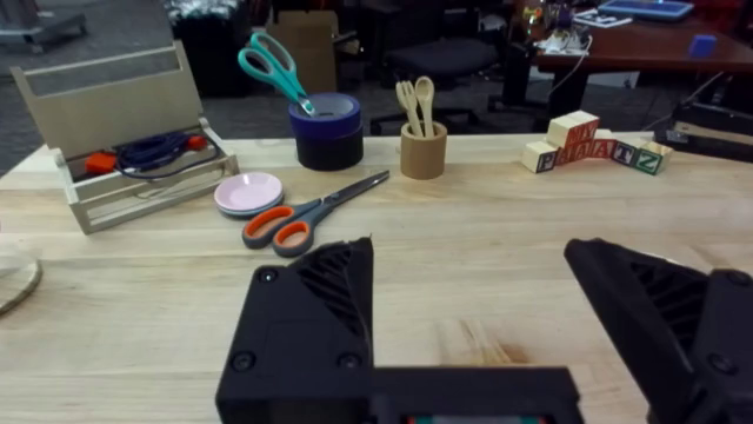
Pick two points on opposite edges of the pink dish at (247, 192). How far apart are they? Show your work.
Physical size ≈ 7.9 cm
Edges: (214, 196), (281, 186)
Size in pixels = √((281 − 214)² + (196 − 186)²) = 68 px
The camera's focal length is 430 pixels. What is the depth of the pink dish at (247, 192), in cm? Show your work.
Depth = focal length × physical size / size in pixels = 430 × 7.9 / 68 = 50.0 cm
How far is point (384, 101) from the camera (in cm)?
300.4
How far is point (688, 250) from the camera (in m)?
0.442
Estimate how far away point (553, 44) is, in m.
1.359
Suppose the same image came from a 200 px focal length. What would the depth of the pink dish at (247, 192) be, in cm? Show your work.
Depth = focal length × physical size / size in pixels = 200 × 7.9 / 68 = 23.2 cm
